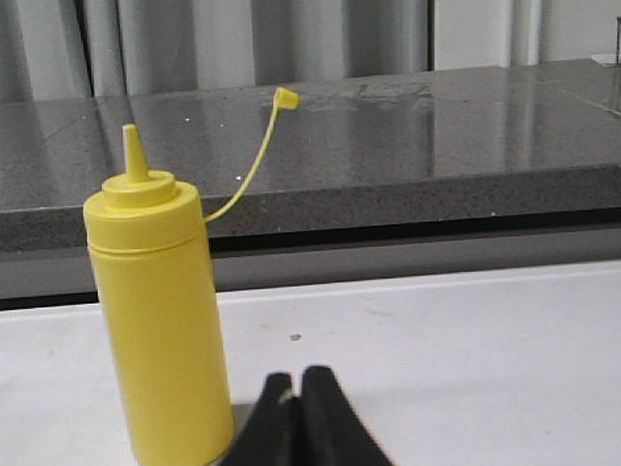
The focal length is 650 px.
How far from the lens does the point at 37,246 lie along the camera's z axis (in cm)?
56.9

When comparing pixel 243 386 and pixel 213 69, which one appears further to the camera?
pixel 213 69

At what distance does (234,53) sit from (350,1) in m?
0.216

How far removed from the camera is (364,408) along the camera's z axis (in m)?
0.429

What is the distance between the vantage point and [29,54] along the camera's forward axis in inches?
43.97

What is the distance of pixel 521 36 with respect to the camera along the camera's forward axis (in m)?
1.127

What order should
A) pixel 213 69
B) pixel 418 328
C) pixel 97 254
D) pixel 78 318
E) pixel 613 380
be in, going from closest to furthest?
pixel 97 254 → pixel 613 380 → pixel 418 328 → pixel 78 318 → pixel 213 69

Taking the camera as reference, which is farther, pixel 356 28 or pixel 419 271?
pixel 356 28

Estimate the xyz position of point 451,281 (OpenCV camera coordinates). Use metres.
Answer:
(0.127, 0.044, 0.588)

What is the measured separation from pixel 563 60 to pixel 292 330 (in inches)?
33.96

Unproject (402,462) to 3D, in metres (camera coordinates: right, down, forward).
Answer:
(0.053, 0.133, 0.379)

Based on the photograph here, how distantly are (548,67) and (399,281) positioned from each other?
0.635m

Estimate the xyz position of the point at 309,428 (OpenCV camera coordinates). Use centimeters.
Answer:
(0.0, 2.7, 9.0)

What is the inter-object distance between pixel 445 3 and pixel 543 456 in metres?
0.899

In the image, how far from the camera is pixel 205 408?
0.374 metres

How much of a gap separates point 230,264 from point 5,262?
0.657 feet

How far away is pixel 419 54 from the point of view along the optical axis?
3.745ft

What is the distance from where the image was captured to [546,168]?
1.856 feet

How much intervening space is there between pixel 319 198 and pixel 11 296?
299 mm

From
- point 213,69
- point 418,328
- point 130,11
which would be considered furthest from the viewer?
point 213,69

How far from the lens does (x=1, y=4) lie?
43.59 inches

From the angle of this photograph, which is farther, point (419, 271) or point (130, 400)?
point (419, 271)

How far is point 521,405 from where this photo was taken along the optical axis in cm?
42.0
